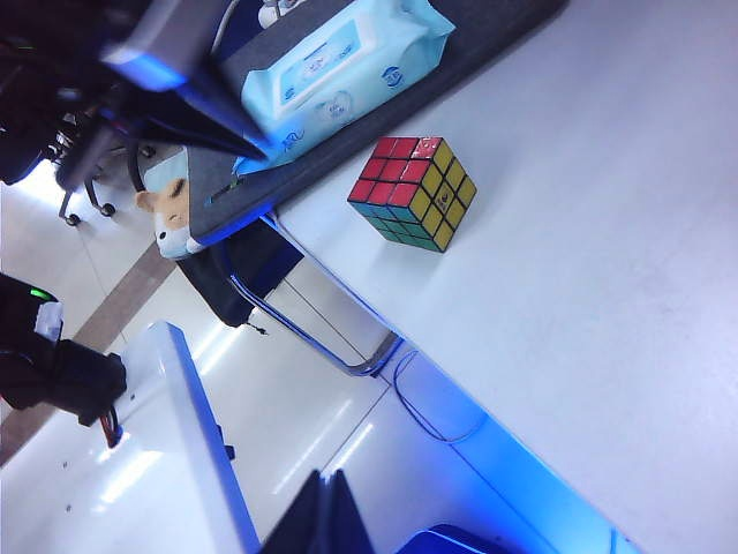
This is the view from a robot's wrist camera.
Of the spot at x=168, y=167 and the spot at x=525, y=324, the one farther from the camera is the spot at x=168, y=167.
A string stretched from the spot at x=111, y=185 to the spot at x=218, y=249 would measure 234 cm.
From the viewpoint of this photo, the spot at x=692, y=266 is 28 cm away.
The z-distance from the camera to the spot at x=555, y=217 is 34 cm.
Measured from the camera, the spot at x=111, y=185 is 297 cm away.
